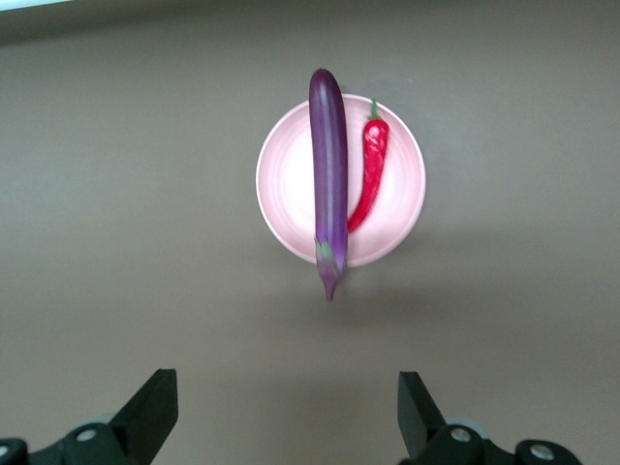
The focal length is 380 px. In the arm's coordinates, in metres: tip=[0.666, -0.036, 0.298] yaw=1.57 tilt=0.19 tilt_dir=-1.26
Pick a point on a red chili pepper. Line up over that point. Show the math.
Red chili pepper: pixel (375, 135)
Spot straight below the gripper: (346, 258)
Gap right in the picture ≈ 0.031 m
Gap up in the picture ≈ 0.135 m
Picture right, in the arm's axes = (cos(yaw), sin(yaw)) = (cos(1.57), sin(1.57)) = (0.001, 1.000)
Picture up, in the arm's axes = (-sin(yaw), cos(yaw)) = (-1.000, 0.001)
Move = gap right × picture right + gap up × picture up = 0.031 × (0.001, 1.000) + 0.135 × (-1.000, 0.001) = (-0.135, 0.031) m
Goal = tip + move = (0.666, -0.036) + (-0.135, 0.031) = (0.531, -0.005) m
Length of the move = √((-0.135)² + 0.031²) = 0.139 m
Lined up before the move (within 0.02 m)? 0.139 ≥ 0.02, so no
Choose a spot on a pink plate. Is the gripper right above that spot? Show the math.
Pink plate: pixel (285, 189)
Spot straight below the gripper: (346, 258)
Gap right in the picture ≈ -0.079 m
Gap up in the picture ≈ 0.076 m
Picture right, in the arm's axes = (cos(yaw), sin(yaw)) = (cos(1.57), sin(1.57)) = (0.001, 1.000)
Picture up, in the arm's axes = (-sin(yaw), cos(yaw)) = (-1.000, 0.001)
Move = gap right × picture right + gap up × picture up = -0.079 × (0.001, 1.000) + 0.076 × (-1.000, 0.001) = (-0.076, -0.079) m
Goal = tip + move = (0.666, -0.036) + (-0.076, -0.079) = (0.590, -0.115) m
Length of the move = √((-0.076)² + (-0.079)²) = 0.110 m
Lined up (within 0.02 m)? 0.110 ≥ 0.02, so no
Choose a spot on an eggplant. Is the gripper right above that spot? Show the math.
Eggplant: pixel (327, 121)
Spot straight below the gripper: (346, 258)
Gap right in the picture ≈ -0.016 m
Gap up in the picture ≈ 0.146 m
Picture right, in the arm's axes = (cos(yaw), sin(yaw)) = (cos(1.57), sin(1.57)) = (0.001, 1.000)
Picture up, in the arm's axes = (-sin(yaw), cos(yaw)) = (-1.000, 0.001)
Move = gap right × picture right + gap up × picture up = -0.016 × (0.001, 1.000) + 0.146 × (-1.000, 0.001) = (-0.146, -0.016) m
Goal = tip + move = (0.666, -0.036) + (-0.146, -0.016) = (0.520, -0.052) m
Length of the move = √((-0.146)² + (-0.016)²) = 0.147 m
Lined up (within 0.02 m)? 0.147 ≥ 0.02, so no
